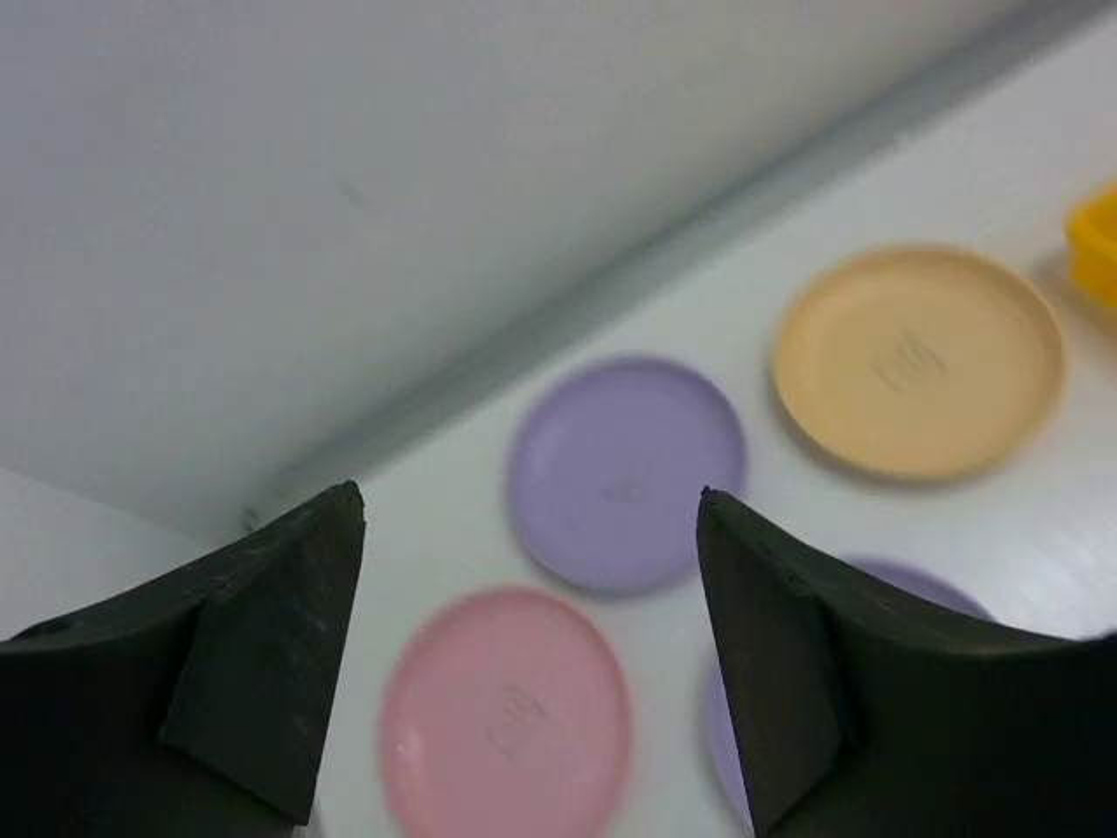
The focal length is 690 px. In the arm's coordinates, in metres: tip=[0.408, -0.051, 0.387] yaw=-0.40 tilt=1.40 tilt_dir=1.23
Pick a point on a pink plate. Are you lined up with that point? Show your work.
Pink plate: pixel (507, 714)
Where the gripper would land, going straight down: (740, 706)
Error right in the picture ~ -0.171 m
Error up in the picture ~ 0.002 m
Picture right, in the arm's axes = (cos(yaw), sin(yaw)) = (cos(-0.40), sin(-0.40)) = (0.921, -0.389)
Picture up, in the arm's axes = (-sin(yaw), cos(yaw)) = (0.389, 0.921)
Move = error right * picture right + error up * picture up = -0.171 * (0.921, -0.389) + 0.002 * (0.389, 0.921) = (-0.157, 0.068) m
Goal = tip + move = (0.408, -0.051) + (-0.157, 0.068) = (0.251, 0.017) m
Distance to move = sqrt((-0.157)**2 + 0.068**2) = 0.171 m
Lined up (within 0.02 m)? 0.171 >= 0.02, so no
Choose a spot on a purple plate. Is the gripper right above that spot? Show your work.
Purple plate: pixel (618, 453)
Where the gripper would land, going straight down: (740, 706)
Error right in the picture ~ -0.073 m
Error up in the picture ~ 0.201 m
Picture right, in the arm's axes = (cos(yaw), sin(yaw)) = (cos(-0.40), sin(-0.40)) = (0.921, -0.389)
Picture up, in the arm's axes = (-sin(yaw), cos(yaw)) = (0.389, 0.921)
Move = error right * picture right + error up * picture up = -0.073 * (0.921, -0.389) + 0.201 * (0.389, 0.921) = (0.011, 0.214) m
Goal = tip + move = (0.408, -0.051) + (0.011, 0.214) = (0.419, 0.163) m
Distance to move = sqrt(0.011**2 + 0.214**2) = 0.214 m
Lined up (within 0.02 m)? 0.214 >= 0.02, so no
